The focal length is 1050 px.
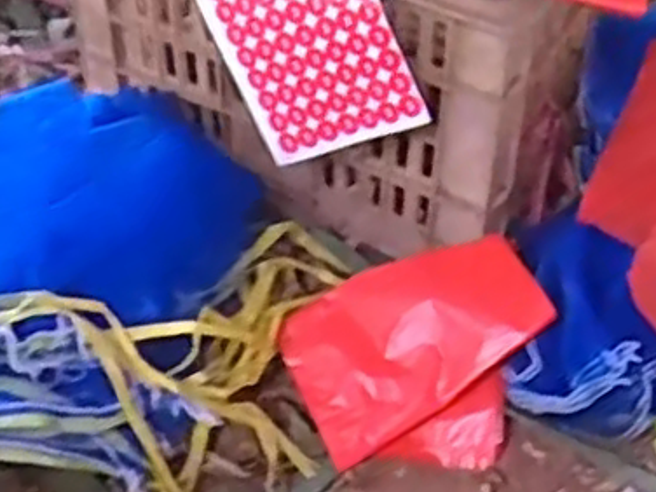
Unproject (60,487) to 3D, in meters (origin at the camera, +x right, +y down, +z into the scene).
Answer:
(-0.212, 0.192, 0.867)

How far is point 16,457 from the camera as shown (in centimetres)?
82.9

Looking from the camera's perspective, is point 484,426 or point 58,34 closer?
point 484,426

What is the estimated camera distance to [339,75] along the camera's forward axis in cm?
88.6

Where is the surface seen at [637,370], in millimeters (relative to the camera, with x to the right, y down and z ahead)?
(243, 98, 811)

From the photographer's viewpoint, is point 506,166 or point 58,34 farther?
point 58,34

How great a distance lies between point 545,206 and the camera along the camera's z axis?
107.5cm

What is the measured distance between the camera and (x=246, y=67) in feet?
3.006

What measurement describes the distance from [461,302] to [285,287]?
0.534ft

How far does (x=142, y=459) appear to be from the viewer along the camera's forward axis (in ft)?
2.695

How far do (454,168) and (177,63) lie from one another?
308 mm

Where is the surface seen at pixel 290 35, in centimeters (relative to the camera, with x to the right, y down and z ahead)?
(-3.2, -17.8, 88.6)

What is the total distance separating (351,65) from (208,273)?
0.237 meters

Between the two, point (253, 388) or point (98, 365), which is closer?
point (98, 365)

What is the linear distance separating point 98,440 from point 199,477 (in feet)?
0.302

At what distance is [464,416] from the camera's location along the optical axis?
87.5 cm

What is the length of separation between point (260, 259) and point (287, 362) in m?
0.104

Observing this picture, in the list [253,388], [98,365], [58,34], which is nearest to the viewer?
[98,365]

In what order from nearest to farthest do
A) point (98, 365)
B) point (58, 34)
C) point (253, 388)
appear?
point (98, 365) → point (253, 388) → point (58, 34)

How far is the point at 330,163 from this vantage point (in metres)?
1.019

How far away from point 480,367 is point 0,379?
378 mm

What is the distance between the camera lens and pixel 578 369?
83.6cm

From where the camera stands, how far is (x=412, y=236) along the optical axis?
1.014m
